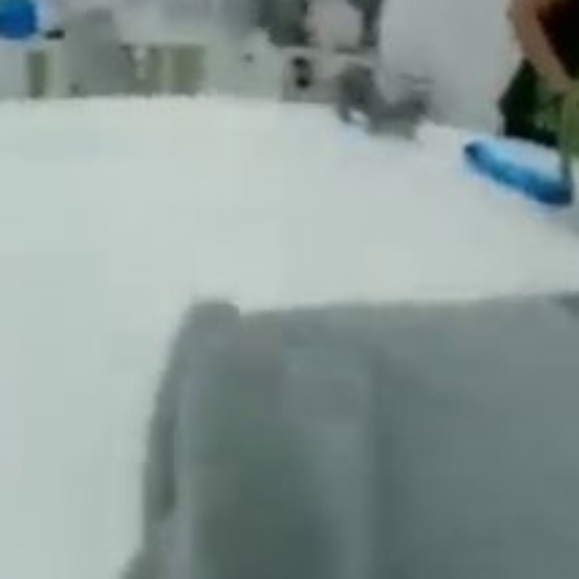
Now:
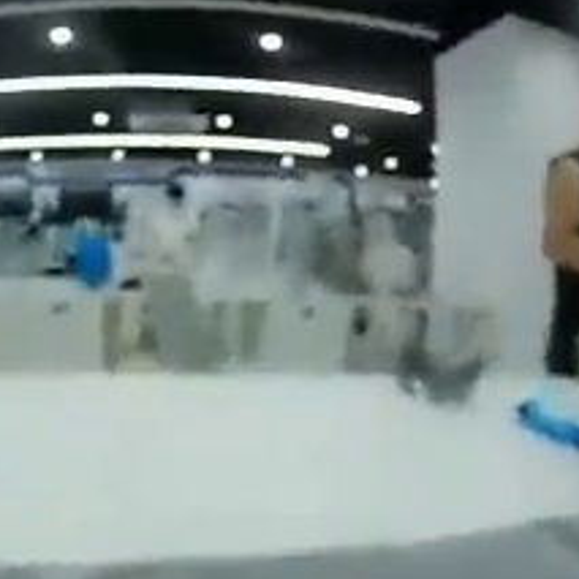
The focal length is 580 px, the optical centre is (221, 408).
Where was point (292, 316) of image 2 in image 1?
[230, 61]
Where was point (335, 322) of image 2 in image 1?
[276, 66]
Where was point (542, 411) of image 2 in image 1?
[494, 155]
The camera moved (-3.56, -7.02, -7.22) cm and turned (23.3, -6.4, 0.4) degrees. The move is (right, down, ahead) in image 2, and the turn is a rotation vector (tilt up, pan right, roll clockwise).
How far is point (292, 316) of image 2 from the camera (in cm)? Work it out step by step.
Same point in image 1: (230, 61)
Lens distortion: too large to triangulate
Depth ≈ 277.7 cm
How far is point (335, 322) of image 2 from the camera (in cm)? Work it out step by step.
Same point in image 1: (276, 66)
Lens distortion: too large to triangulate
Depth ≈ 281.3 cm
